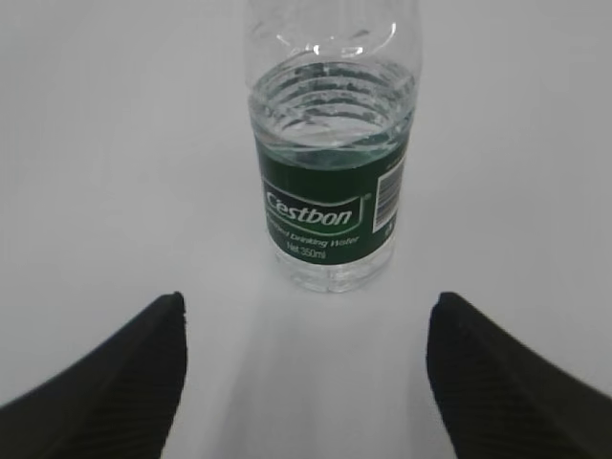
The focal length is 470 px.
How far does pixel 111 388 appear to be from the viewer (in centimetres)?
7.7

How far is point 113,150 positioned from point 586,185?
0.273 meters

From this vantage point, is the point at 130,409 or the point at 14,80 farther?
the point at 14,80

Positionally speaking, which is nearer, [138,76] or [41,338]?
[41,338]

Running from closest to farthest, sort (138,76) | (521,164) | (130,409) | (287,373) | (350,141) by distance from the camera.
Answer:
(130,409) → (350,141) → (287,373) → (521,164) → (138,76)

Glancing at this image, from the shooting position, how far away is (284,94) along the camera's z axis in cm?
14.5

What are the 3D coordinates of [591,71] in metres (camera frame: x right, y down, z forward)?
(0.193, -0.096, 0.323)

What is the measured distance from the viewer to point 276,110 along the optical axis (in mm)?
149

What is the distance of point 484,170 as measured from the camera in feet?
0.865

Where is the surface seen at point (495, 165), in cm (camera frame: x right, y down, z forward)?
(10.5, -2.6, 26.5)

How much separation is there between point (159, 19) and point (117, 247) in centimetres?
25.4

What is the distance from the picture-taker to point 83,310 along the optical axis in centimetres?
21.5

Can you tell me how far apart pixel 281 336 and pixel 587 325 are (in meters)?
0.127

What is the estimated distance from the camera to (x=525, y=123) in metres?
0.289

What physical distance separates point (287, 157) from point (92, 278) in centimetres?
13.1

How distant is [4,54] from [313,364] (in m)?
0.368

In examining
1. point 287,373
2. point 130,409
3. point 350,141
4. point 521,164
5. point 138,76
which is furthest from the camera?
point 138,76

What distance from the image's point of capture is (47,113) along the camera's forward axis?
1.061 feet

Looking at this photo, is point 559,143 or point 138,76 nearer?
point 559,143

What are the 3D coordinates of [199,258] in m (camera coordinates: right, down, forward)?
(-0.054, 0.023, 0.232)

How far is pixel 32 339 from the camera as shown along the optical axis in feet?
0.675

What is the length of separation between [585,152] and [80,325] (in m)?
0.278

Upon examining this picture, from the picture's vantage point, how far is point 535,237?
22.9 cm
